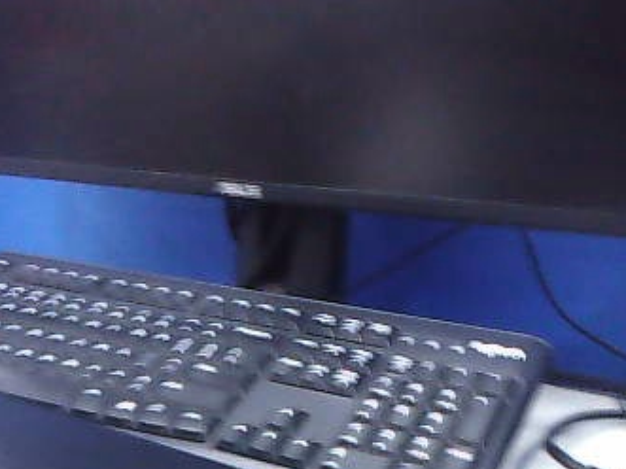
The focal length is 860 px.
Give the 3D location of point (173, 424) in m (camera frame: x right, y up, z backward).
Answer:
(-0.077, -0.105, -0.472)

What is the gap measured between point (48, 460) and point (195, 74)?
24.3 cm

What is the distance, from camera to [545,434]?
0.497 meters

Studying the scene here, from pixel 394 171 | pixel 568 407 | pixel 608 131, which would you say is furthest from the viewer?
pixel 568 407

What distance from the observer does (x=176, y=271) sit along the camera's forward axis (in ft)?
2.447

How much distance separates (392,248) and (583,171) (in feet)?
0.786

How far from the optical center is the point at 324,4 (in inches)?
19.01

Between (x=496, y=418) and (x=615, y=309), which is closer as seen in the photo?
(x=496, y=418)

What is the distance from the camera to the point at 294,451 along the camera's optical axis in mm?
437

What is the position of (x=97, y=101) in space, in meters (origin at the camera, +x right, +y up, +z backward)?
(-0.138, 0.085, -0.575)

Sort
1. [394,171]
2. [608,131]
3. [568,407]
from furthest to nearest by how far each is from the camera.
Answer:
[568,407], [394,171], [608,131]

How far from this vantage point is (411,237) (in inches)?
25.46

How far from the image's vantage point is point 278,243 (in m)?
0.583

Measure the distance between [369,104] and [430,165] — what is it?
48 mm

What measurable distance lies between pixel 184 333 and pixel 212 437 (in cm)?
10.1

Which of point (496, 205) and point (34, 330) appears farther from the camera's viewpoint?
point (34, 330)

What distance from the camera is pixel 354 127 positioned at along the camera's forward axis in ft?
1.607

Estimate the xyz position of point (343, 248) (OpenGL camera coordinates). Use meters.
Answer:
(0.021, -0.010, -0.584)

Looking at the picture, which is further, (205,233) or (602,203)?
(205,233)

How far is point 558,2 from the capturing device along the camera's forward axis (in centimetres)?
42.2

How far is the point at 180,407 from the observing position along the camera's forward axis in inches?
19.01

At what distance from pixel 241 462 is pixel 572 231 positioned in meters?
0.209

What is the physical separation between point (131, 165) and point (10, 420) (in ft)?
0.617
